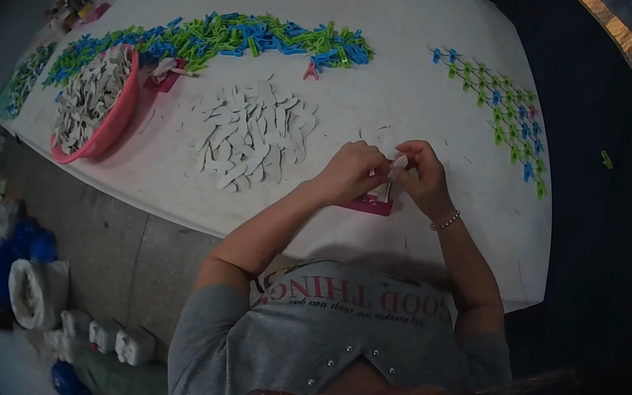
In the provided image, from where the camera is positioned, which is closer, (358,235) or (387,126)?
(358,235)

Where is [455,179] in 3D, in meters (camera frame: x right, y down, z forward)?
(0.283, -0.035, 0.456)

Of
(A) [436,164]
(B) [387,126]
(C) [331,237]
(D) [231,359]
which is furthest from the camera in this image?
(B) [387,126]

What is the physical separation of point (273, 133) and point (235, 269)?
25.4 cm

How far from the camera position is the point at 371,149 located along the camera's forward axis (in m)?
0.367

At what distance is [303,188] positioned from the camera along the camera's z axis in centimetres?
37.2

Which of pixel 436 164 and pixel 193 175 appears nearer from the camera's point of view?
pixel 436 164

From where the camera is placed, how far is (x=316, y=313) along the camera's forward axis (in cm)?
23.8

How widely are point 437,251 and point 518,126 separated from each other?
16.50 inches

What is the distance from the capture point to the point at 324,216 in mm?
431

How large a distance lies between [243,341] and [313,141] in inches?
14.40

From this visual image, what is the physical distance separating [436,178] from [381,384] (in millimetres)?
271

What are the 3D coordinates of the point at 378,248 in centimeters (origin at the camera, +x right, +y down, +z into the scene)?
(10.8, 9.0, 42.4)

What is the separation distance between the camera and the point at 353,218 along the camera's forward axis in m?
0.432

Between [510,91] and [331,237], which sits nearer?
[331,237]

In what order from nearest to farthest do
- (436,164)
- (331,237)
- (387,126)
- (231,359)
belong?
(231,359) → (436,164) → (331,237) → (387,126)

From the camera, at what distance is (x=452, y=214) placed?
0.330 m

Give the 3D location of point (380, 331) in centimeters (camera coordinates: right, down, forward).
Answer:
(6.5, 13.9, 22.8)

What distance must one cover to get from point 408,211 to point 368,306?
24.2 centimetres

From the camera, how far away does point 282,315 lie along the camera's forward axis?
23.6 cm

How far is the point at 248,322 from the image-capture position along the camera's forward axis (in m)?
0.227

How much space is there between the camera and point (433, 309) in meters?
0.266

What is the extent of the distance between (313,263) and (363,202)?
154 millimetres
